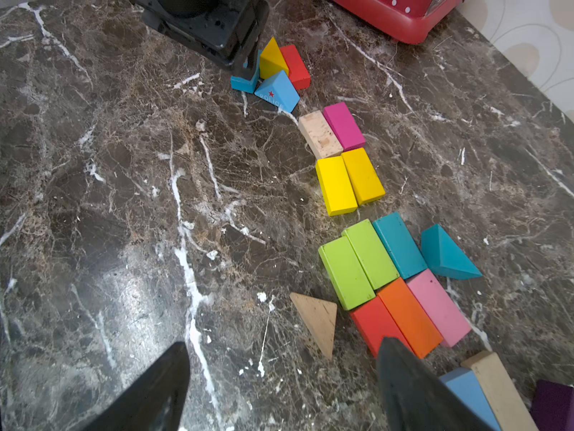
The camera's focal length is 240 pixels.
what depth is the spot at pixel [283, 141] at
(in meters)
approximately 0.295 meters
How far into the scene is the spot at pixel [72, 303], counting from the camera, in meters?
approximately 0.219 meters
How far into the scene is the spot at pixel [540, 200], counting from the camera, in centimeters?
approximately 29.4 centimeters
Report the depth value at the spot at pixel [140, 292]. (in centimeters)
approximately 22.6 centimeters
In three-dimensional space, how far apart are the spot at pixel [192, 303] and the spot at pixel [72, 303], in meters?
approximately 0.107 meters
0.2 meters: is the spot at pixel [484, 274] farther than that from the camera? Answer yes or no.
yes
